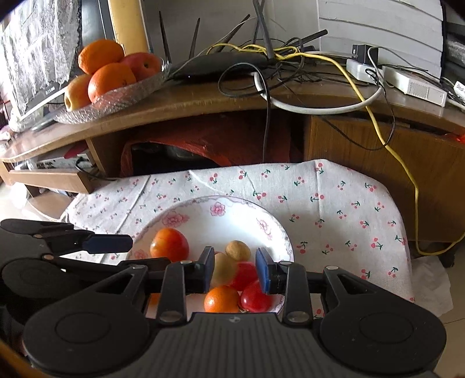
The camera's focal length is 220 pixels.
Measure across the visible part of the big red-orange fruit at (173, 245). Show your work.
Real size ≈ 4.2 cm
Edge pixels: (152, 240), (189, 249)
Size in pixels = √((189 − 152)² + (249 − 240)²) = 38 px
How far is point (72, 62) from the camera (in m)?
0.405
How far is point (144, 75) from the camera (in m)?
0.302
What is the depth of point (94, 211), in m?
0.341
